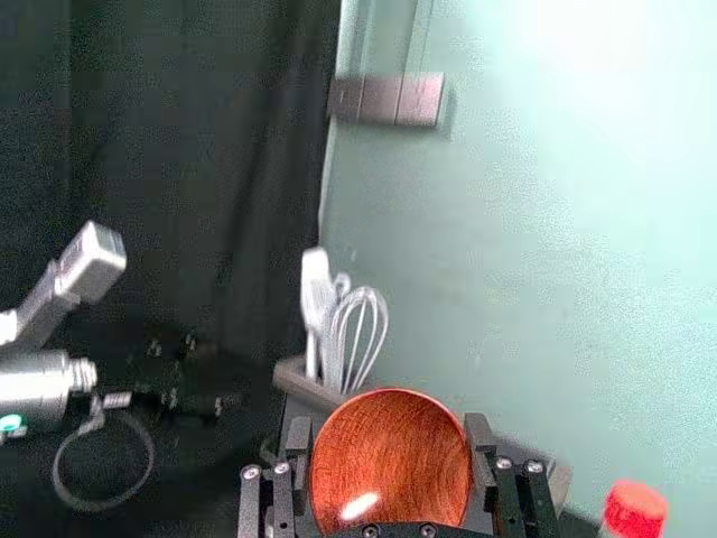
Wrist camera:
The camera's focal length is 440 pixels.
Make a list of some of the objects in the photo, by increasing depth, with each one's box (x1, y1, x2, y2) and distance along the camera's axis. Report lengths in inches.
bottle with red cap: [599, 480, 668, 538], 9.9 in
white spatula: [300, 248, 336, 380], 14.5 in

